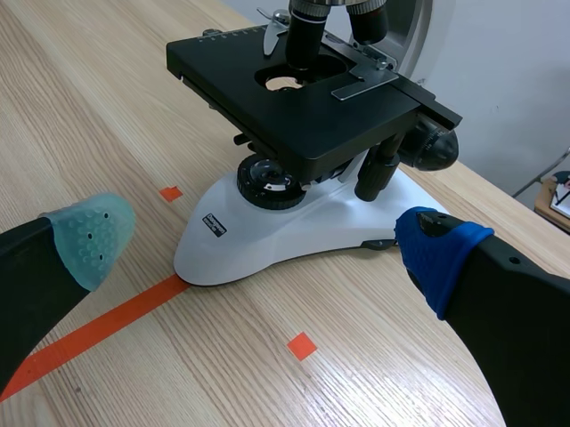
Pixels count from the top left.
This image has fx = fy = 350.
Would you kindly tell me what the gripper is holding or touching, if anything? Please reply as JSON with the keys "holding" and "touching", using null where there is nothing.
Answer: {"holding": null, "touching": null}
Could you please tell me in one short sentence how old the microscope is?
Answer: I'm sorry, but I can't tell the microscope's age from this photo.
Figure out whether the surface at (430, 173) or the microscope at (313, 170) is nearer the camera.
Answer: microscope at (313, 170)
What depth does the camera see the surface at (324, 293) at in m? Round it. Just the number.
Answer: 0.34
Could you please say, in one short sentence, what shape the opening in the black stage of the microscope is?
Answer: The opening in the stage is round.
